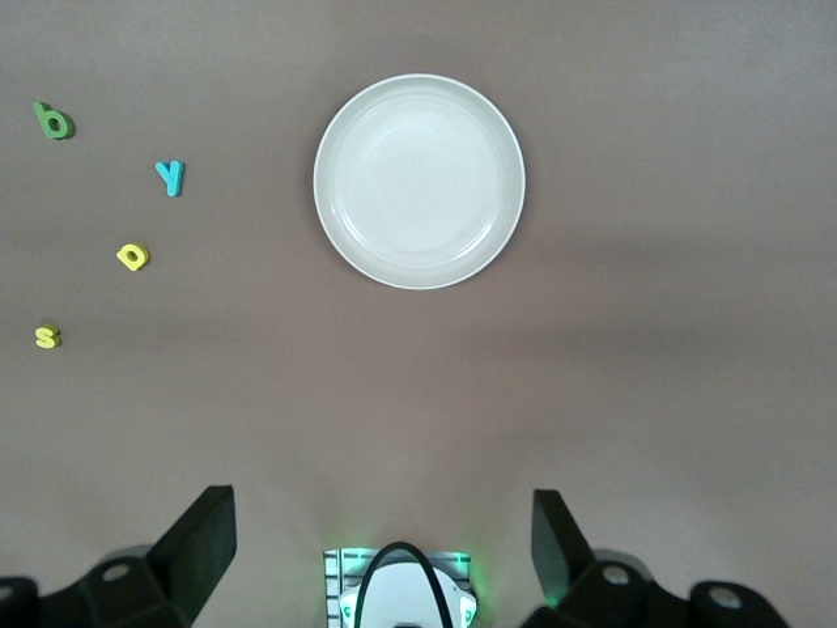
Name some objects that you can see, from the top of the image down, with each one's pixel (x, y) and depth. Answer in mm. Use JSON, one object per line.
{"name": "green letter b", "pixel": [56, 124], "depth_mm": 475}
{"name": "blue letter y", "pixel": [171, 173], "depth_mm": 487}
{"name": "white plate", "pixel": [419, 181], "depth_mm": 491}
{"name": "yellow letter", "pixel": [134, 257], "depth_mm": 524}
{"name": "yellow letter", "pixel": [47, 338], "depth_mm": 548}

